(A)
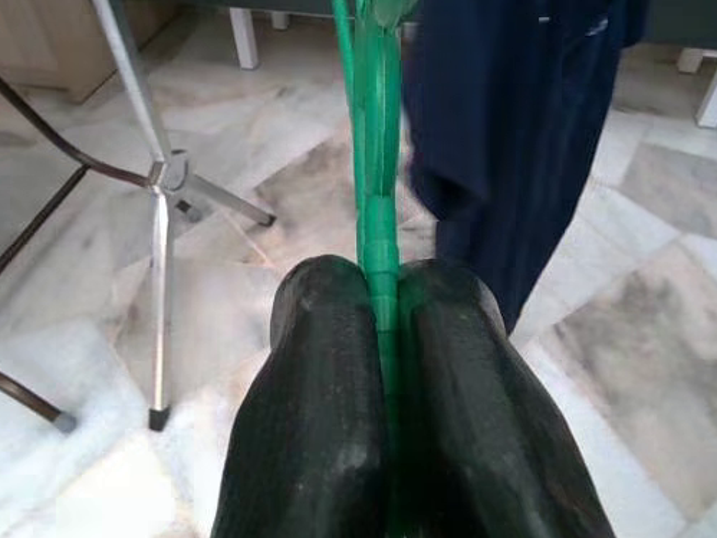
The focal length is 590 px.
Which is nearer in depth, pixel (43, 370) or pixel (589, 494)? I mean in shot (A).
pixel (589, 494)

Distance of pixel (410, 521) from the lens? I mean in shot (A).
7.3 cm

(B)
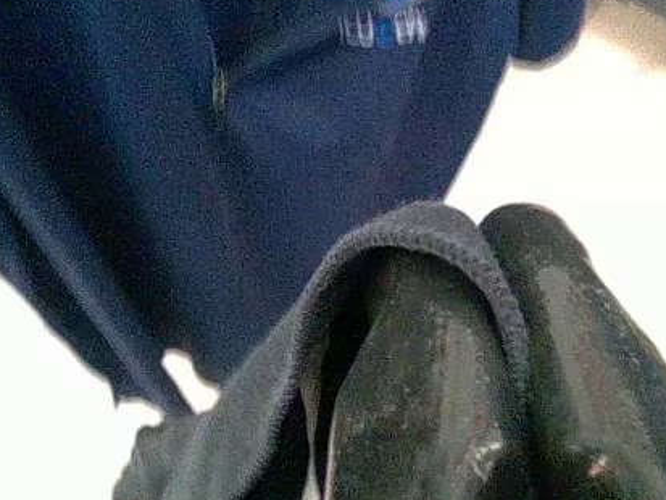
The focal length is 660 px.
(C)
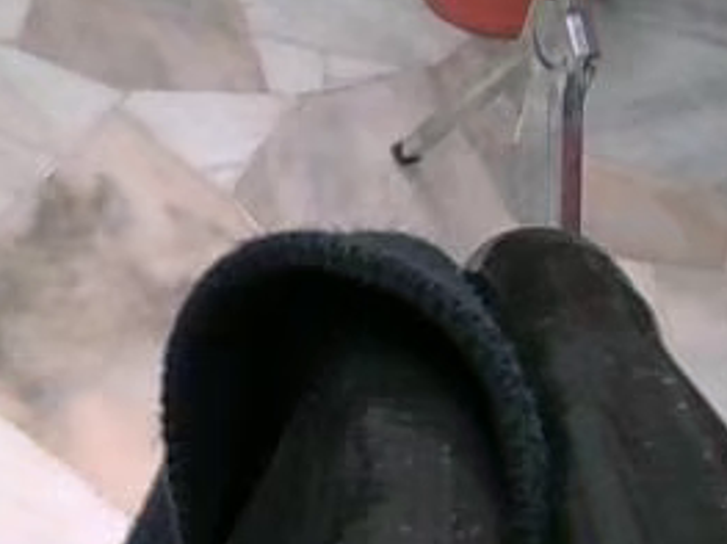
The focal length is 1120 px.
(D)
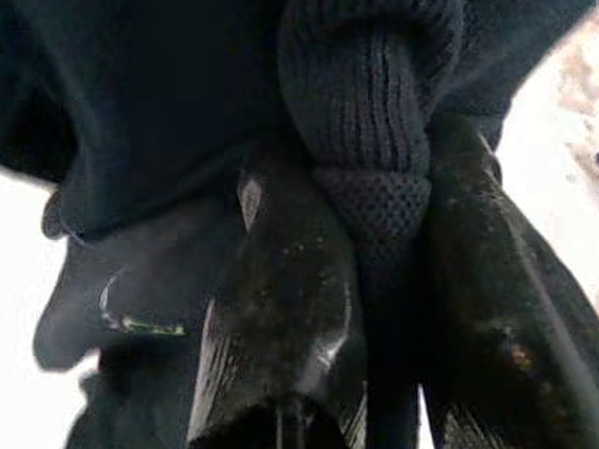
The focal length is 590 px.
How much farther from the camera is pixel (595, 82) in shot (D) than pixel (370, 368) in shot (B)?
106.2 cm

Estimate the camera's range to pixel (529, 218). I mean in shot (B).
8.3 cm

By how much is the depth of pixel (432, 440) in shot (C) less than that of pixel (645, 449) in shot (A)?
75.9 cm

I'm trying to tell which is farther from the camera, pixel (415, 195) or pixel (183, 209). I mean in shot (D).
pixel (183, 209)

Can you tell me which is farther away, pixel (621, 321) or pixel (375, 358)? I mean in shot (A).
pixel (621, 321)

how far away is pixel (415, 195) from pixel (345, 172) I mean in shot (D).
0.8 cm

